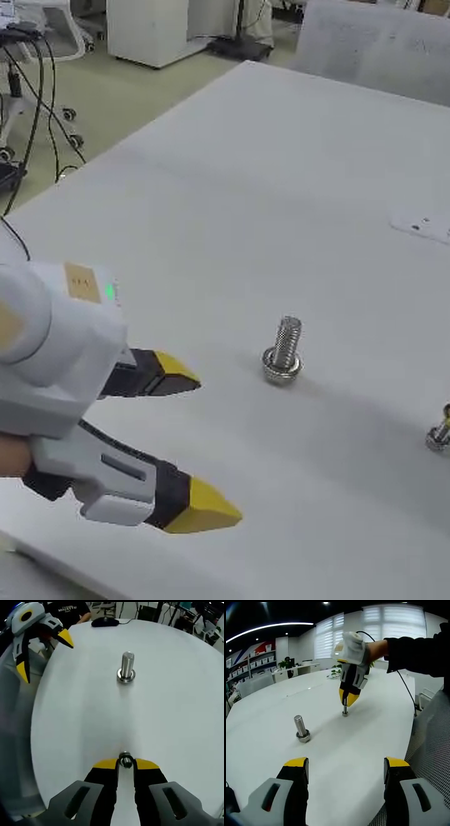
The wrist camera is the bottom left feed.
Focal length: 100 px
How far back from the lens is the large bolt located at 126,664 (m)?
0.142
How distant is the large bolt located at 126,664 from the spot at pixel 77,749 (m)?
0.164
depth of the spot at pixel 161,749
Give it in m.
0.152
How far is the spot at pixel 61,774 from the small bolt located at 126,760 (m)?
0.133
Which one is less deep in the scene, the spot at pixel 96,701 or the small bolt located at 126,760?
small bolt located at 126,760
